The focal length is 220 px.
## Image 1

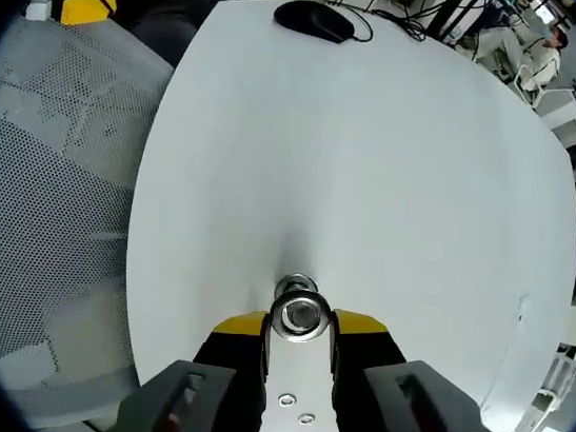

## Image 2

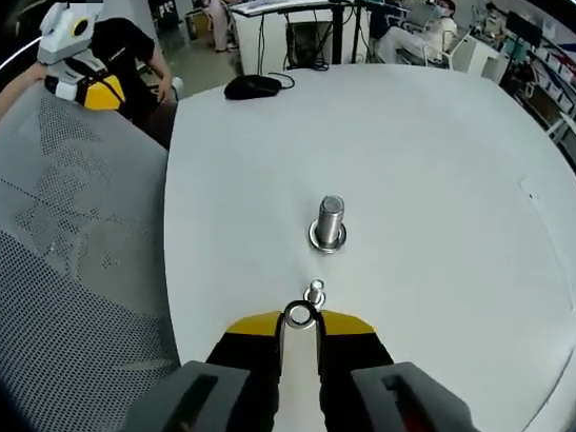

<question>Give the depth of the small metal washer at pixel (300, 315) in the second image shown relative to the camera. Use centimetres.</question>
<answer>Estimated at 12.7 cm.</answer>
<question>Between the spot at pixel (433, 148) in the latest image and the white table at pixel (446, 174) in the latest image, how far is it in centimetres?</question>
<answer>Close to 5.6 cm.</answer>
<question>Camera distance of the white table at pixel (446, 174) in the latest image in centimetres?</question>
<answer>Approximately 26.1 cm.</answer>
